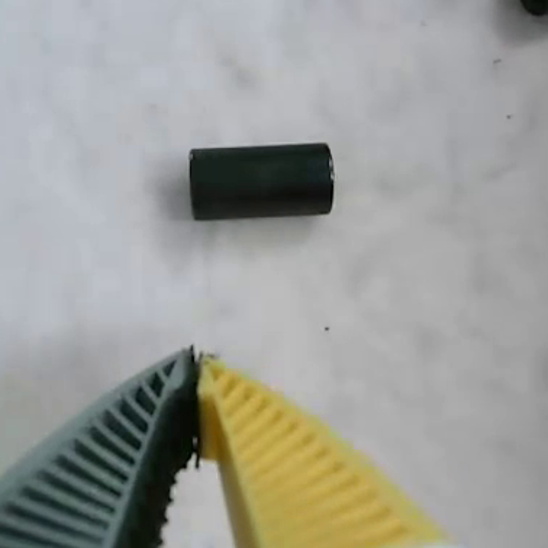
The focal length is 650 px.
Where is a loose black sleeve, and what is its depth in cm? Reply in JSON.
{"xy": [263, 181], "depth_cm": 15.2}
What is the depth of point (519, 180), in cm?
16.7
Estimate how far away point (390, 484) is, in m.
0.091
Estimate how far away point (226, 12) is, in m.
0.183
